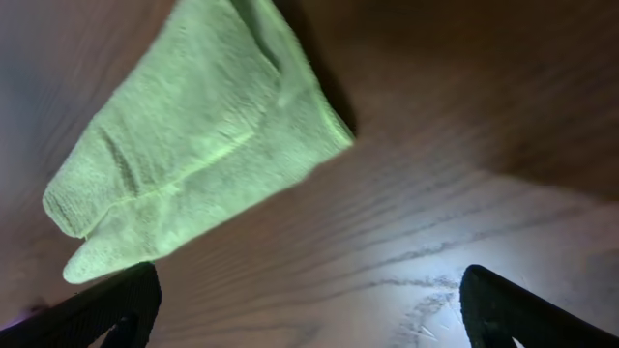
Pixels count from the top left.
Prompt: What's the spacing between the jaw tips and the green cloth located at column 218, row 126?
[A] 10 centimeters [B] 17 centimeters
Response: A

